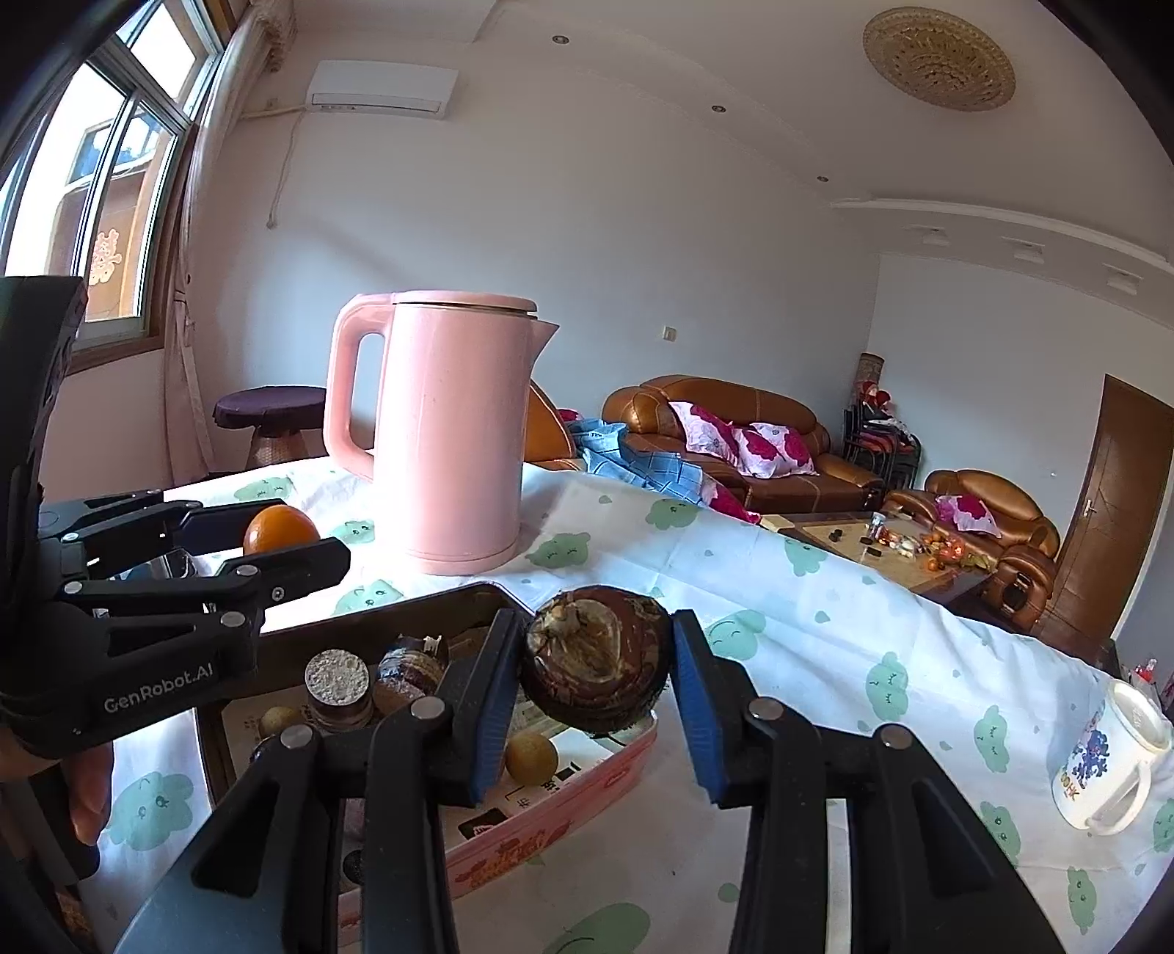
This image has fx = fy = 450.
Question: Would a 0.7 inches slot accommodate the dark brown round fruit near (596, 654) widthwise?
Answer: no

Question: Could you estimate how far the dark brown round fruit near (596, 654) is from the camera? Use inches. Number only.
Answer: 4.0

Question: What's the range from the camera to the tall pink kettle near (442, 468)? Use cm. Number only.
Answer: 33.7

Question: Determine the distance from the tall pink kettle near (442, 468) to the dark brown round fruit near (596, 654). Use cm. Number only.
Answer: 27.1

